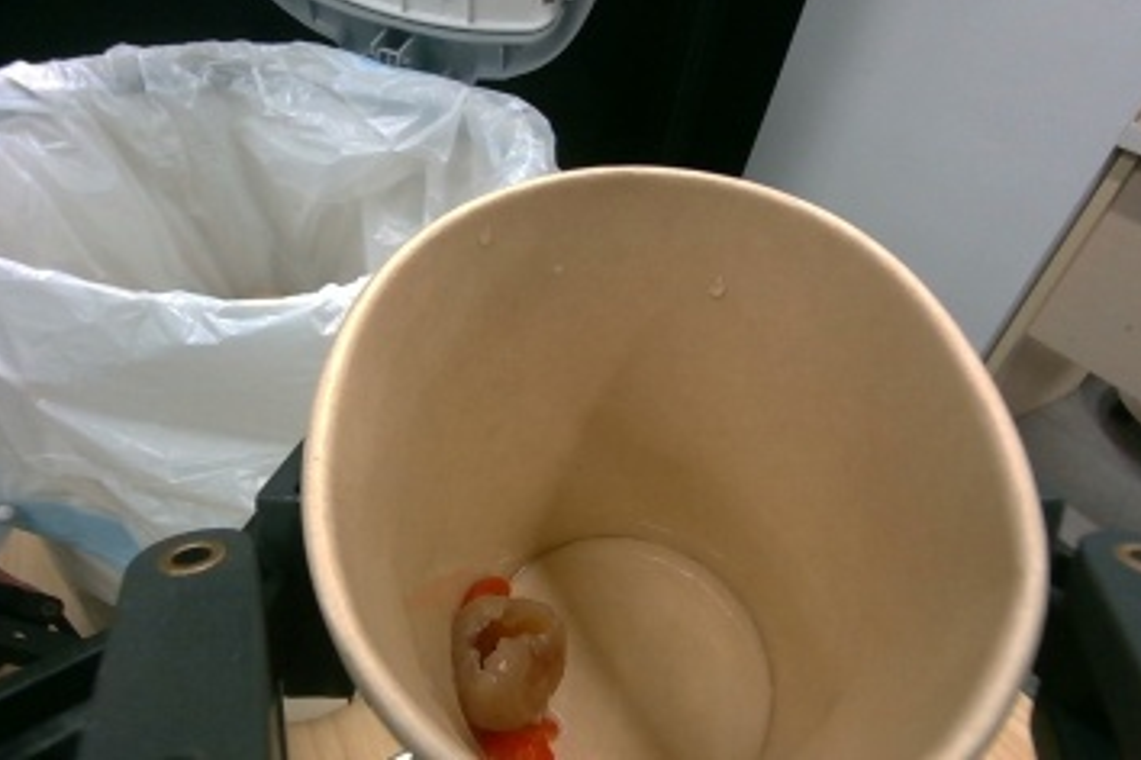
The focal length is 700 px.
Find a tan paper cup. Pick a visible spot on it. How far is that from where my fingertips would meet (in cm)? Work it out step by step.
Where the fingertips would meet: pixel (617, 427), depth ≈ 11.2 cm
Tan paper cup: pixel (662, 413), depth ≈ 14.0 cm
Ahead = object depth - fingertip depth = 14.0 - 11.2 = 2.8 cm
Right of the fingertips ≈ 1.1 cm
Down from the fingertips ≈ -0.1 cm
Total distance = √(ahead² + right² + down²) = √(2.8² + 1.1² + (-0.1)²) = 3.0 cm
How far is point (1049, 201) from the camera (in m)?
1.23
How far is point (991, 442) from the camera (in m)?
0.07
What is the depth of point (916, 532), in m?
0.09
